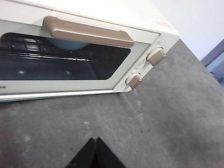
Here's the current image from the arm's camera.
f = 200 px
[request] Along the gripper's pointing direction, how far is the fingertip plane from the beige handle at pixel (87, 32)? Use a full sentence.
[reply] In the pointing direction, the distance still to close between the jaws and the beige handle at pixel (87, 32) is 165 mm.
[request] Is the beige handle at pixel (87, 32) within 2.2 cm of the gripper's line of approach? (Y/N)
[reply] N.
